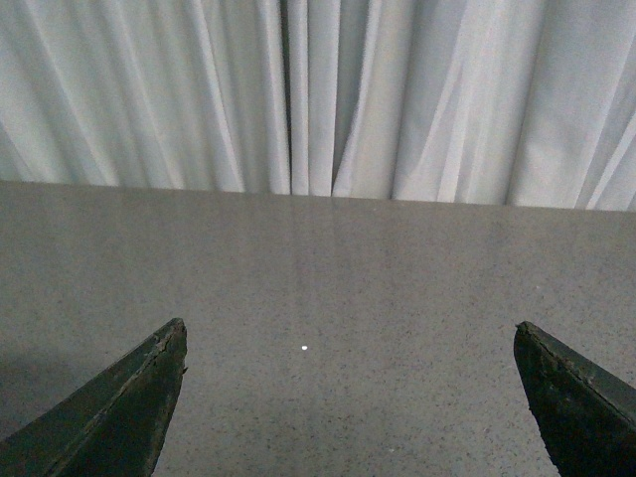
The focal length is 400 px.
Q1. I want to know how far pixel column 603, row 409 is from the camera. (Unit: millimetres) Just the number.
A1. 70

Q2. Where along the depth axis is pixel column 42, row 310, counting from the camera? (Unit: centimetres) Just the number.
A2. 45.4

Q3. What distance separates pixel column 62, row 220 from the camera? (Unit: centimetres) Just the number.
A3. 64.9

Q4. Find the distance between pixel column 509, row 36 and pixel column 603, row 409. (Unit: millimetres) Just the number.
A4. 577

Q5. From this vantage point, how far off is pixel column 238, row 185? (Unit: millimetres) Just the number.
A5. 719

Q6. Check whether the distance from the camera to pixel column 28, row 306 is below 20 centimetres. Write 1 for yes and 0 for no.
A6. 0

